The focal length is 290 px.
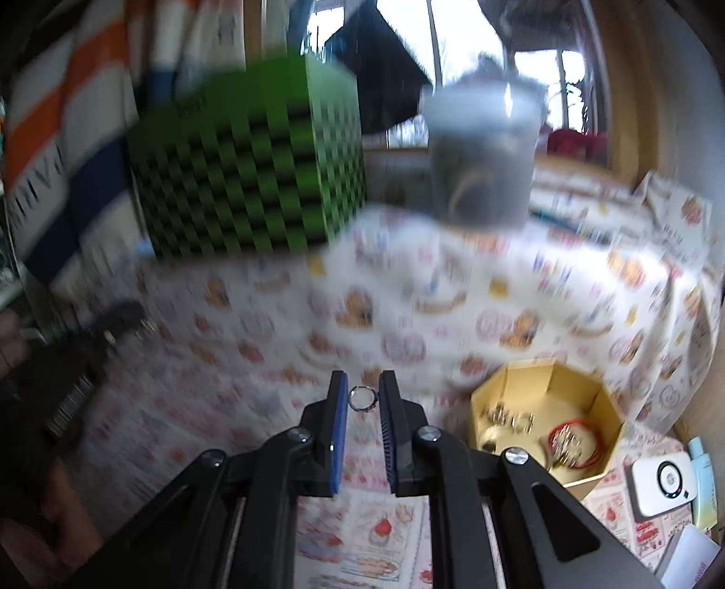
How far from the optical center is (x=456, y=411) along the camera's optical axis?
226 mm

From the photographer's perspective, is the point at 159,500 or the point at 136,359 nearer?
the point at 159,500

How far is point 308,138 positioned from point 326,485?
171mm

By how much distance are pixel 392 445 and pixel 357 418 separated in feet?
0.54

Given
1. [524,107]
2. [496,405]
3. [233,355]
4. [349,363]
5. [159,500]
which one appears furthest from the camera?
[233,355]

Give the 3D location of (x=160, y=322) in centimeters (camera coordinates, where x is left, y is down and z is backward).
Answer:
(26.5, 3.3, -30.5)

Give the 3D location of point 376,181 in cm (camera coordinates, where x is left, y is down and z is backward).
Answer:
(-1.5, -11.9, -28.6)

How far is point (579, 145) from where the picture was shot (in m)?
0.32

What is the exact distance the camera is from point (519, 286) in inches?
7.31

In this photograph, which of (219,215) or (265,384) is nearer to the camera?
(219,215)

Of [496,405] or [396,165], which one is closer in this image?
[496,405]

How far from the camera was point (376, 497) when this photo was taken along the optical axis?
0.16 metres

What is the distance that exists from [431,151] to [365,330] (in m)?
0.15

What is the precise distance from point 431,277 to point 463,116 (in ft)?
0.39

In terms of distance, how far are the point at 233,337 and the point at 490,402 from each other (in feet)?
0.86

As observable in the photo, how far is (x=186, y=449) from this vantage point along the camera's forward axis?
0.19m

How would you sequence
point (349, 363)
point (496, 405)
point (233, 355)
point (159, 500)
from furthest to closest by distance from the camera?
point (233, 355) > point (349, 363) > point (496, 405) > point (159, 500)

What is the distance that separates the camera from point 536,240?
182 millimetres

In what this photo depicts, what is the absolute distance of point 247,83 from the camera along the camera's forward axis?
0.443 ft

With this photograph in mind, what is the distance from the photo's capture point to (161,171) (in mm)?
177

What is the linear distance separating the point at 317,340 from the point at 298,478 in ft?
0.64

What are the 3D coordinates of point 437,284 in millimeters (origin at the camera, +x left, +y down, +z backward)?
(-55, -7, -206)

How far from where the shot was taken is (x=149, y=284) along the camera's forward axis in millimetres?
278
